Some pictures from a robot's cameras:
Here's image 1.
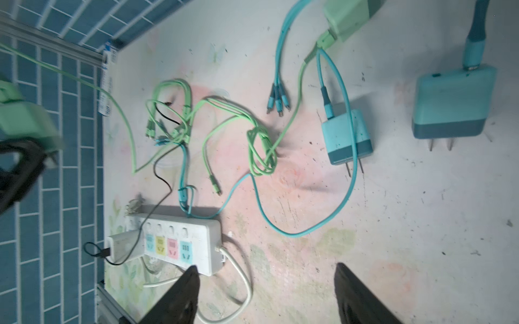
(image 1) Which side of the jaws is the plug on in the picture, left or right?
Right
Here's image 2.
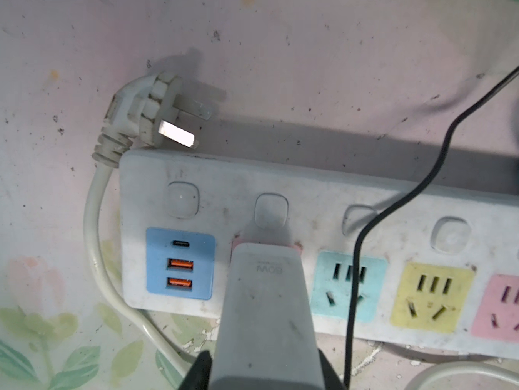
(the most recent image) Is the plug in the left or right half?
Left
